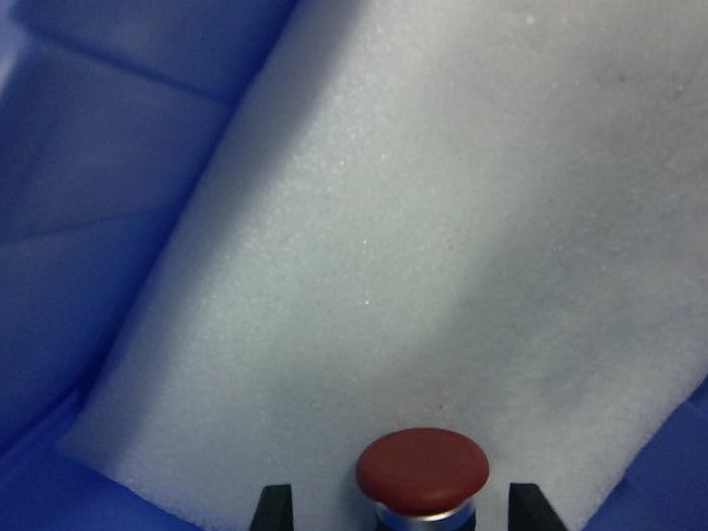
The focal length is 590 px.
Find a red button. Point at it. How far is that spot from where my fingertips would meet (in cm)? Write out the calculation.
Where the fingertips would meet: at (398, 517), depth ≈ 16.0 cm
Red button: at (421, 472), depth ≈ 16.8 cm
Ahead = object depth - fingertip depth = 16.8 - 16.0 = 0.8 cm
Right of the fingertips ≈ 0.7 cm
Down from the fingertips ≈ -1.0 cm
Straight-line distance = √(ahead² + right² + down²) = √(0.8² + 0.7² + (-1.0)²) = 1.5 cm
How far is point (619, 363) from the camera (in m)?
0.188
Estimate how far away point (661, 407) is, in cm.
19.2
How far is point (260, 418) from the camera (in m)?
0.189
